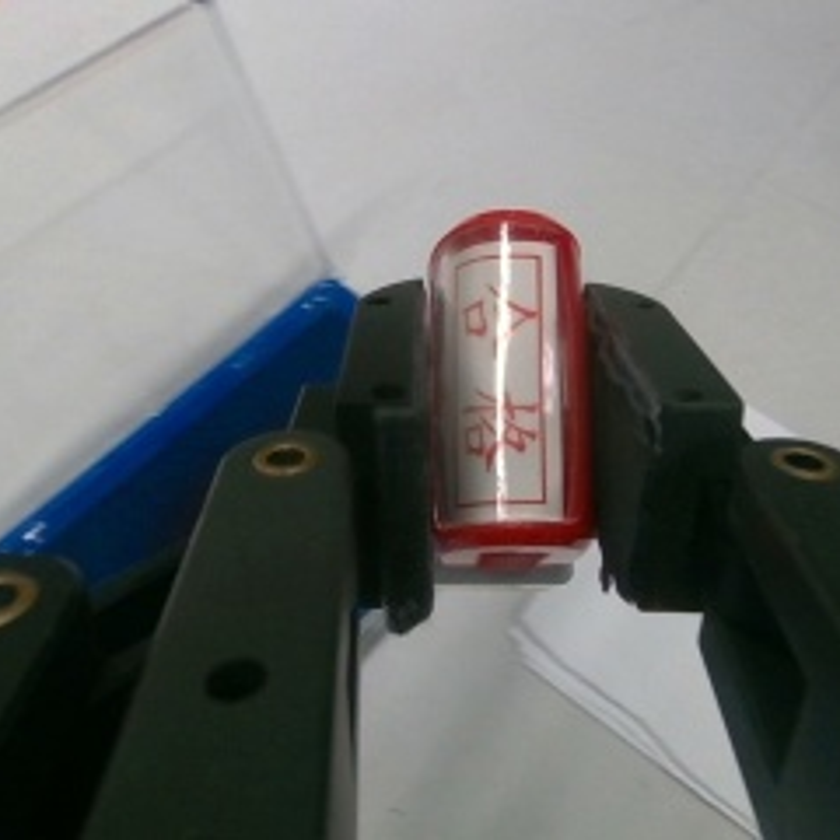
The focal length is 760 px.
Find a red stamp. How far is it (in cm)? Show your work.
Location: (509, 390)
Edge pixels: (503, 211), (514, 564)
Span in the image = √((514 - 503)² + (564 - 211)²) = 353 px
Physical span ≈ 4.8 cm
Distance = focal length · physical span / span in the image = 760 · 4.8 / 353 = 10.3 cm
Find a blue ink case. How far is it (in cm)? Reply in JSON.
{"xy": [187, 428], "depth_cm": 21.1}
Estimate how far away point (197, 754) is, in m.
0.049
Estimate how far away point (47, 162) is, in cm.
17.7
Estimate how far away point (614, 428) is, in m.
0.095
